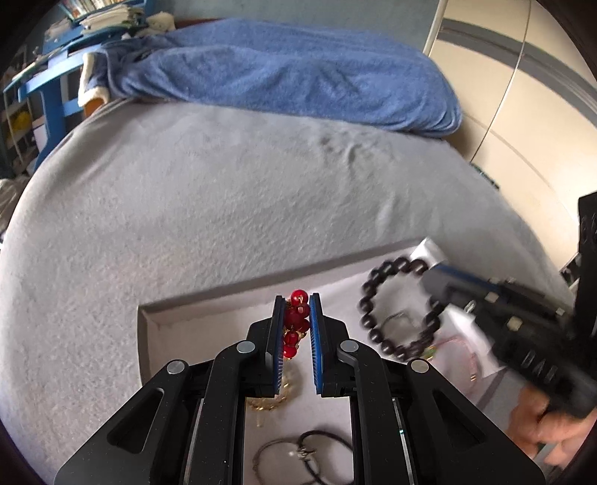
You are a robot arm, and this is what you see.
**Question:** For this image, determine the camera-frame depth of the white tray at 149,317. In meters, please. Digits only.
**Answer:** 0.137

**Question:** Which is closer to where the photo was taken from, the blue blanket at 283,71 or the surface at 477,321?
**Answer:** surface at 477,321

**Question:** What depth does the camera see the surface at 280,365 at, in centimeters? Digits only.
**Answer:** 7.9

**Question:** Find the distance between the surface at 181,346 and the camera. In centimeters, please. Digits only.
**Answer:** 14.8

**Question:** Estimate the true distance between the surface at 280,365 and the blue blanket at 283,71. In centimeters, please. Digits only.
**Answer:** 71.8

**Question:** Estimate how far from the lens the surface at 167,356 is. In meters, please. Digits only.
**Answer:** 0.139

